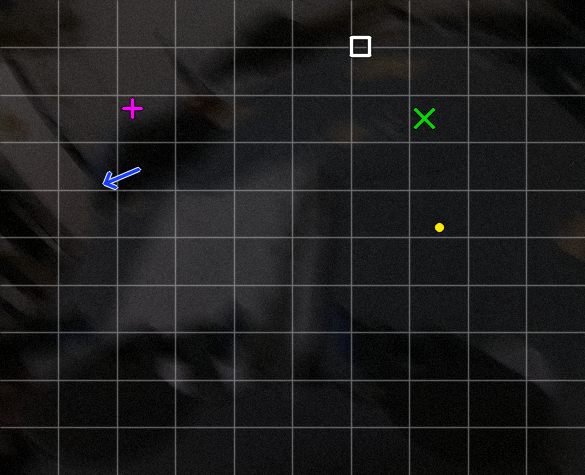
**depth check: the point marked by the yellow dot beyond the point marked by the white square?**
Nope.

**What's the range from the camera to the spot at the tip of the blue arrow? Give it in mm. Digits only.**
1008

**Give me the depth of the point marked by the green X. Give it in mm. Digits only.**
342

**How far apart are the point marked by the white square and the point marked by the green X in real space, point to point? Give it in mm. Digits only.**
779

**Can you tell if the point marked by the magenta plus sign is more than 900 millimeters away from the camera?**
Yep.

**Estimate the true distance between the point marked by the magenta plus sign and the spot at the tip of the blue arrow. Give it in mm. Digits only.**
1511

